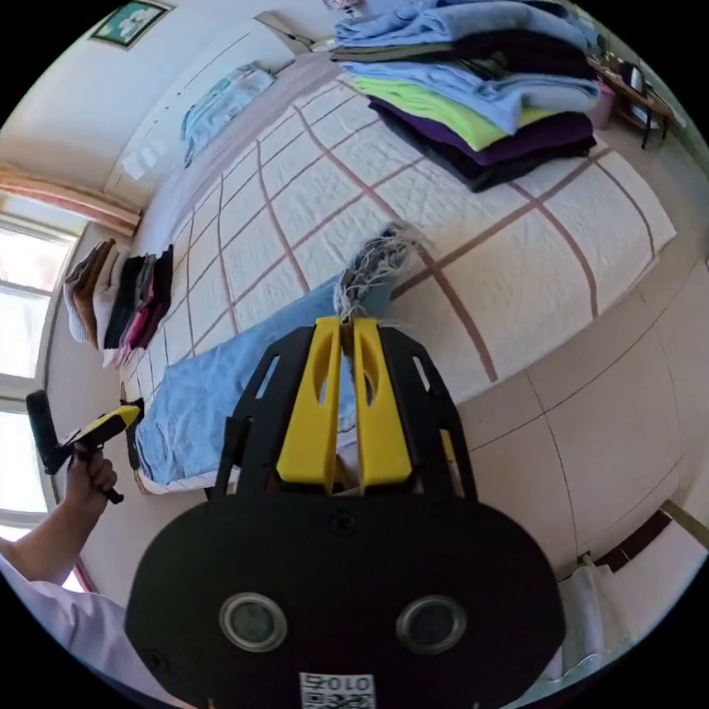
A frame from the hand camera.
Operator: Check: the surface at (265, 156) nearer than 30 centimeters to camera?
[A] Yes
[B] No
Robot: B
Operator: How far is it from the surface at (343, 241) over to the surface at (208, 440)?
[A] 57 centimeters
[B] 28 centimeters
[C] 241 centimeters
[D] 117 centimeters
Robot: A
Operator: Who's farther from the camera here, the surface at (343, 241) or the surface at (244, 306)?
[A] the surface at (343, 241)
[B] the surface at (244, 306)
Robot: B
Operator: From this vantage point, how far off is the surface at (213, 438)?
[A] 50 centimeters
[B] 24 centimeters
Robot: A
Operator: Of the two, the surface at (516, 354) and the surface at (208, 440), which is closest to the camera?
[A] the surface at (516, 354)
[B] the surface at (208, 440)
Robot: A
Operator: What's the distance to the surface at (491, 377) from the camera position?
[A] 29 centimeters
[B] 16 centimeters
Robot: A
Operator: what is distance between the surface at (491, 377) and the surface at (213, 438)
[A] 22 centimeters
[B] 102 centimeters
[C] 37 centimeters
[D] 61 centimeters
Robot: D
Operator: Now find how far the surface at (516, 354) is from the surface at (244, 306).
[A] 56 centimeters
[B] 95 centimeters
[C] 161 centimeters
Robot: A
